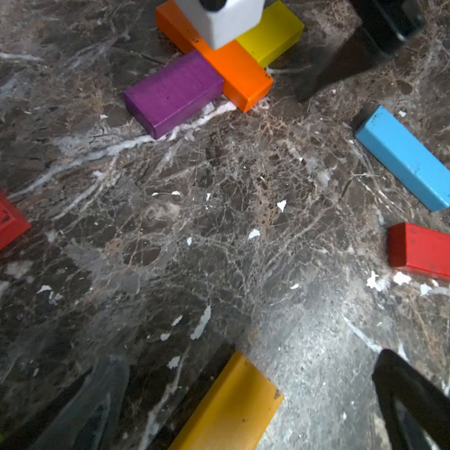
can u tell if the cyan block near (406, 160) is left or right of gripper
right

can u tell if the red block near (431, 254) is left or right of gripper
right

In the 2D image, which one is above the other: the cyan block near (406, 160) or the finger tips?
The cyan block near (406, 160)

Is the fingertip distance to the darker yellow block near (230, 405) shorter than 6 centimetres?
Yes

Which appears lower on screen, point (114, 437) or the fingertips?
Point (114, 437)

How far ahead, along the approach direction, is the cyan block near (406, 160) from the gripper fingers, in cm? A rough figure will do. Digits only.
13

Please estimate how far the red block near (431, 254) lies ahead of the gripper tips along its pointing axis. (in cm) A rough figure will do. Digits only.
8

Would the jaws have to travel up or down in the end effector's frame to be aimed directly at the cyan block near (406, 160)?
up

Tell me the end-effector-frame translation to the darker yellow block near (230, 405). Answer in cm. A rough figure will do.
1 left, then 4 down, then 1 forward

